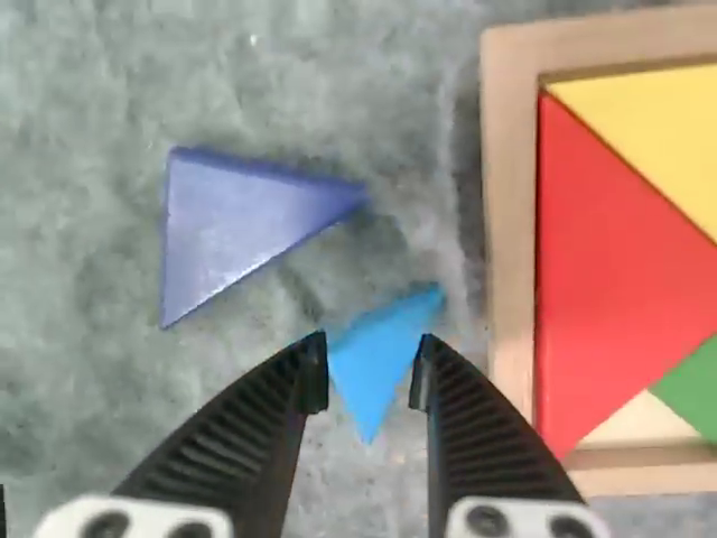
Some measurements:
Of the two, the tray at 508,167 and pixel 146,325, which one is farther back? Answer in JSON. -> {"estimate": "pixel 146,325"}
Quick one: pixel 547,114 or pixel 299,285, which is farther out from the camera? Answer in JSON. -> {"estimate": "pixel 299,285"}
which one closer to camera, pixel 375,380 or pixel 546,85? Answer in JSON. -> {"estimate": "pixel 546,85"}
